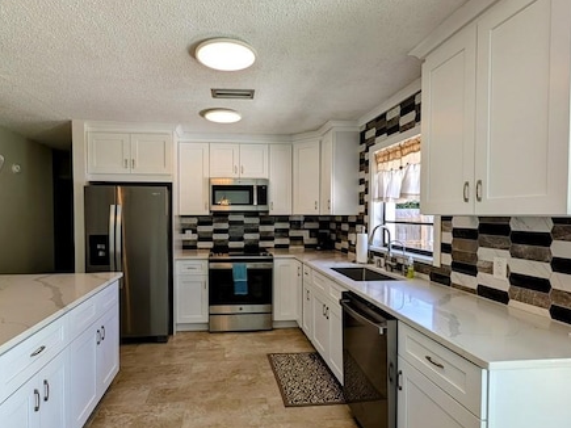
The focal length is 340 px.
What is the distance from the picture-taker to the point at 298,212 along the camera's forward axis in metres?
4.21

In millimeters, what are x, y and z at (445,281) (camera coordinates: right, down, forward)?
(1041, 449, 2369)

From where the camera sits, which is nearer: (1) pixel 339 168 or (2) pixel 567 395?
(2) pixel 567 395

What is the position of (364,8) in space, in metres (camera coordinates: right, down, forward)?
(0.36, -0.96, 1.67)

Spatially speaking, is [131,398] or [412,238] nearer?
[131,398]

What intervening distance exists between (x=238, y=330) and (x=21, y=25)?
327cm

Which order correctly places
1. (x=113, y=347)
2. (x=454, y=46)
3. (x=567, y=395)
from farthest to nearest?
(x=113, y=347), (x=454, y=46), (x=567, y=395)

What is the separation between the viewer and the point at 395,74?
2484mm

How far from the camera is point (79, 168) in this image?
344cm

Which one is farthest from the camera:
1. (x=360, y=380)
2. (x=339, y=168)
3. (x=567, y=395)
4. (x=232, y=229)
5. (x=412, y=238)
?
(x=232, y=229)

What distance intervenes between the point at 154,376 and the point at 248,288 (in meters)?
1.39

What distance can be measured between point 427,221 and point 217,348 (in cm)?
228

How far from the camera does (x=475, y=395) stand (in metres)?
1.22

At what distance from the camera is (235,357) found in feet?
10.3

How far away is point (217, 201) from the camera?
13.4ft

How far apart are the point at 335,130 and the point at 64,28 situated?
2.65 m

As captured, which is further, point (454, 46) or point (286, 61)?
point (286, 61)

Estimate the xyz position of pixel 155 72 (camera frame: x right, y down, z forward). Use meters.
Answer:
(-0.90, -0.96, 2.28)

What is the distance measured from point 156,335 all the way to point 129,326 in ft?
0.99

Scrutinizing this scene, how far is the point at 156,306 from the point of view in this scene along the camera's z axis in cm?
348

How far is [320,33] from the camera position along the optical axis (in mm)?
1874

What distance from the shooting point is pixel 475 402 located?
4.00 ft

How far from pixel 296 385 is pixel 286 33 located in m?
2.45
